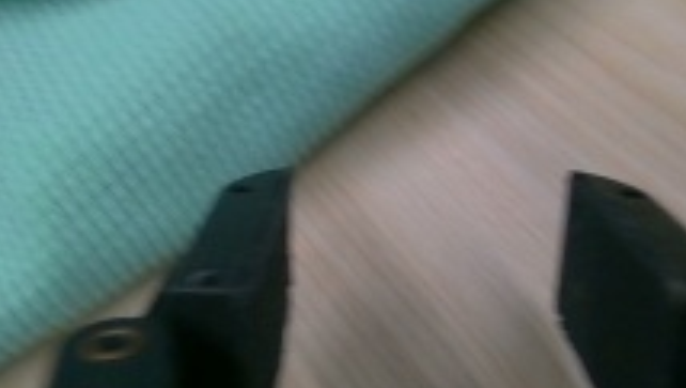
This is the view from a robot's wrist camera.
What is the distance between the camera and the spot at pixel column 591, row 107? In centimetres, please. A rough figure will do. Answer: 14 centimetres.
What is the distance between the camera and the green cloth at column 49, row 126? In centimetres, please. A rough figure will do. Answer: 11 centimetres.
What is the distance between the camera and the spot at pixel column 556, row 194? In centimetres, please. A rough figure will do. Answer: 13 centimetres.
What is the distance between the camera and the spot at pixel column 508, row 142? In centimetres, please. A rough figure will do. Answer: 13 centimetres.
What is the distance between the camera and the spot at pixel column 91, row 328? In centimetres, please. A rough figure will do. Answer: 7 centimetres.
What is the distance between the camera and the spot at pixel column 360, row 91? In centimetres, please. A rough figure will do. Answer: 13 centimetres.
